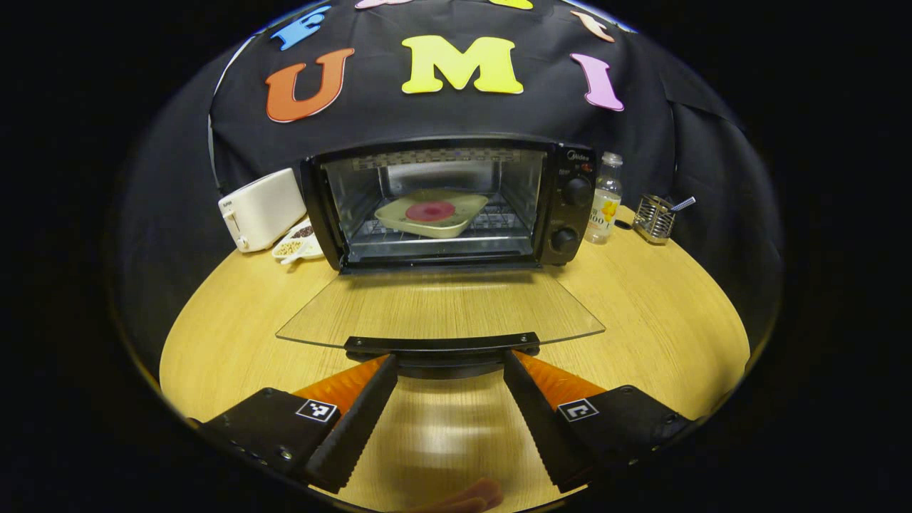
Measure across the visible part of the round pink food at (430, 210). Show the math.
Actual size ~ 7.8 cm
Endpoints: (405, 213), (454, 209)
Apparent size = sqrt((454 - 405)**2 + (213 - 209)**2) = 49 px
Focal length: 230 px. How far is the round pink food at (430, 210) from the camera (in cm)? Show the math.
Depth = focal length * actual size / apparent size = 230 * 7.8 / 49 = 36.6 cm
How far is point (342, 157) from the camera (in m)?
0.203
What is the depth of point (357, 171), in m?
0.309
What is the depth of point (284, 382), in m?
0.163
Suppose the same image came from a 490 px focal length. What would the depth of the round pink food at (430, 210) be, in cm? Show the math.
Depth = focal length * actual size / apparent size = 490 * 7.8 / 49 = 78.0 cm
